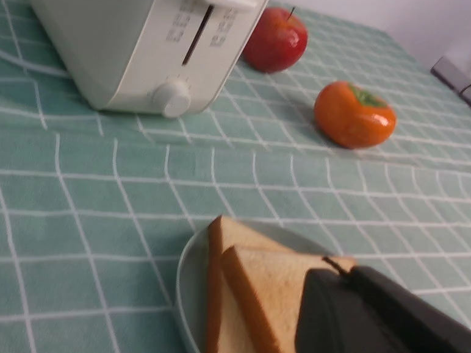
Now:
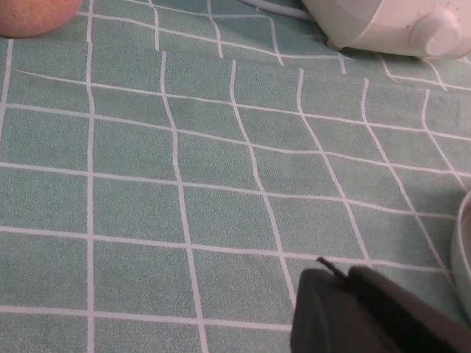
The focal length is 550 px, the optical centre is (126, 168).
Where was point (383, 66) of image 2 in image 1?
[137, 122]
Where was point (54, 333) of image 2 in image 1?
out of view
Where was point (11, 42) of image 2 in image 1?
out of view
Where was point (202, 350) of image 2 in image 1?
out of view
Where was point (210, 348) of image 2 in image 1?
out of view
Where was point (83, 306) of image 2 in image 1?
out of view
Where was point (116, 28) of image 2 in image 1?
out of view
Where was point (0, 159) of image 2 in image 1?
out of view
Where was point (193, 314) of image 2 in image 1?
out of view
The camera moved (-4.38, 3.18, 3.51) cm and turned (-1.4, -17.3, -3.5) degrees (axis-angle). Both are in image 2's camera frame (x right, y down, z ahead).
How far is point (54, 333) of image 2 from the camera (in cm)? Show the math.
In image 1: out of view, so can't triangulate
Estimated depth ≈ 21.2 cm
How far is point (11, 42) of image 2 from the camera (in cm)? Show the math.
In image 1: out of view, so can't triangulate
Estimated depth ≈ 32.8 cm
